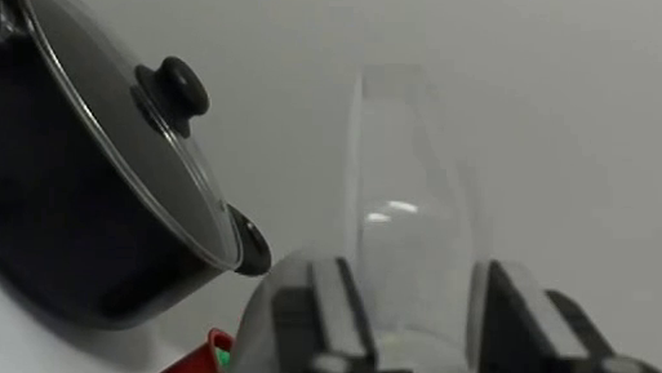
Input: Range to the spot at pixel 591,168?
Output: 0.895 m
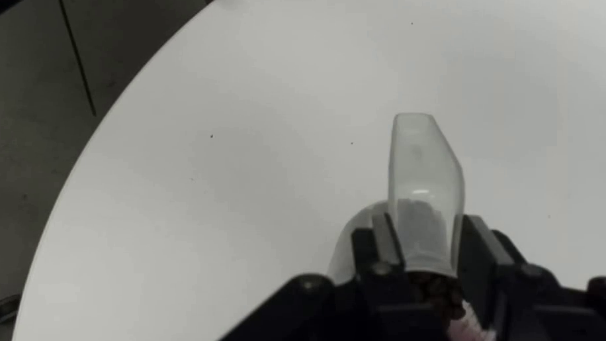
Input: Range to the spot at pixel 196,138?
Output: 0.425 m
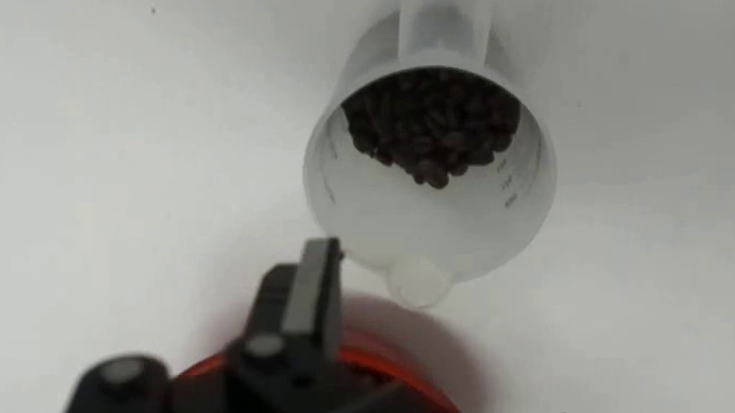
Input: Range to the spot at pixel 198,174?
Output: 0.362 m
